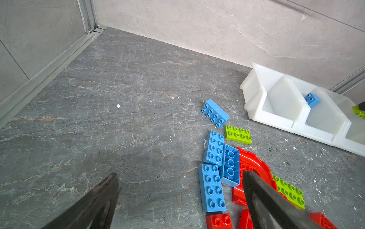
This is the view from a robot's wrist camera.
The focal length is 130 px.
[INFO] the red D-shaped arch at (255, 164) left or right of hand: right
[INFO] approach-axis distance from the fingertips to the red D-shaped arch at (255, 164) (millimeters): 125
